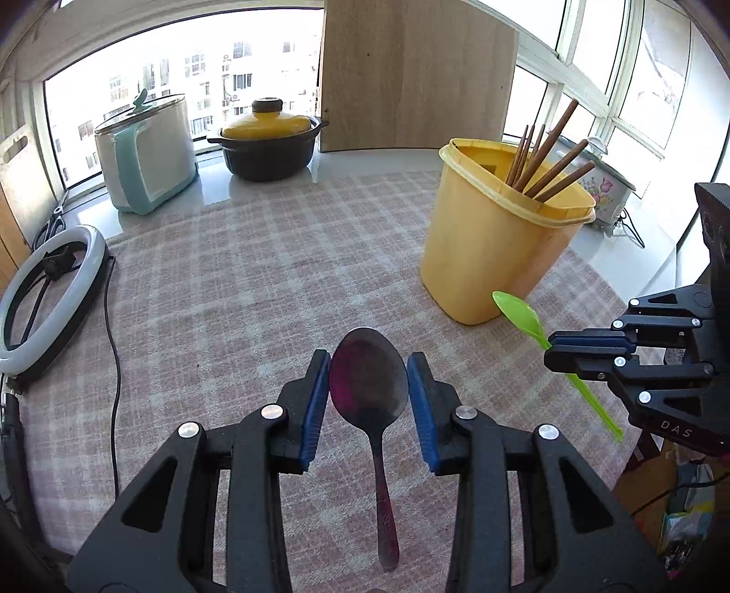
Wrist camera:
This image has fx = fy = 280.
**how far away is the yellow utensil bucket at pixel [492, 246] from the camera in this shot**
The yellow utensil bucket at pixel [492, 246] appears at a camera distance of 18.3cm.

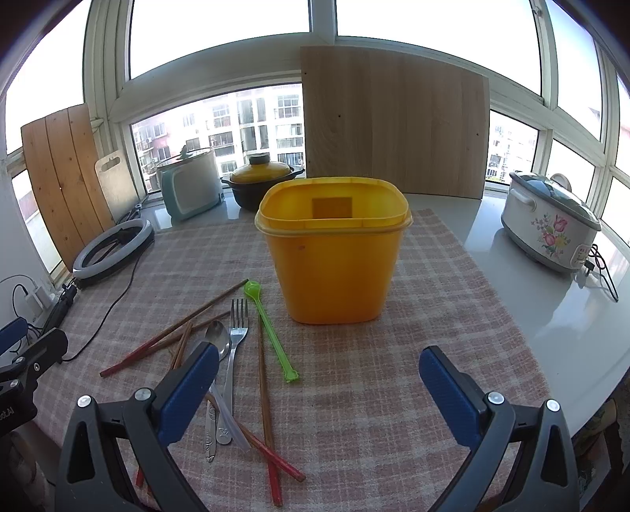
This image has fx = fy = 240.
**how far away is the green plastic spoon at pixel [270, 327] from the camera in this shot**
The green plastic spoon at pixel [270, 327] appears at a camera distance of 28.4cm.

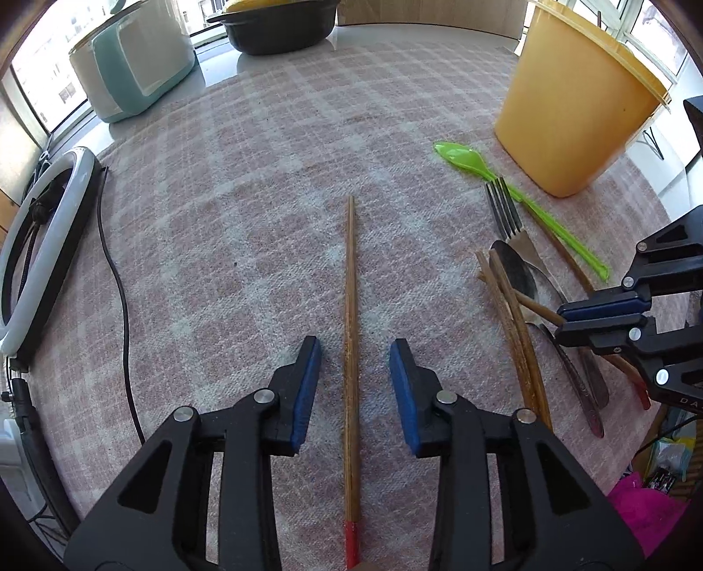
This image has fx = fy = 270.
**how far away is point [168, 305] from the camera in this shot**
Point [168, 305] appears at a camera distance of 13.0cm.

